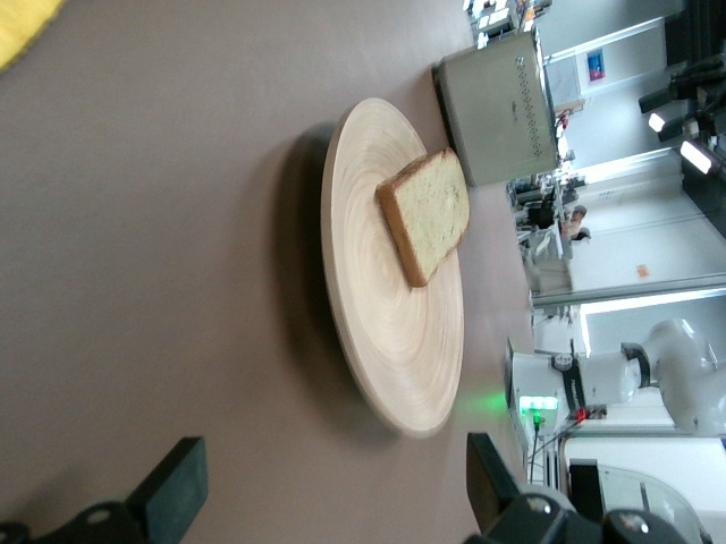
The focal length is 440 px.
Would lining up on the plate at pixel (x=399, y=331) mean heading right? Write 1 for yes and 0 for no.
1

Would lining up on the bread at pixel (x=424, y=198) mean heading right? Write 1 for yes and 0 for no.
1

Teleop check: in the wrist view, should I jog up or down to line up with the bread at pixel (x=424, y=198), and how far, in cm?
11.9 centimetres up

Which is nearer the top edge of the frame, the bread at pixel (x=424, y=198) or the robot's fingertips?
the bread at pixel (x=424, y=198)

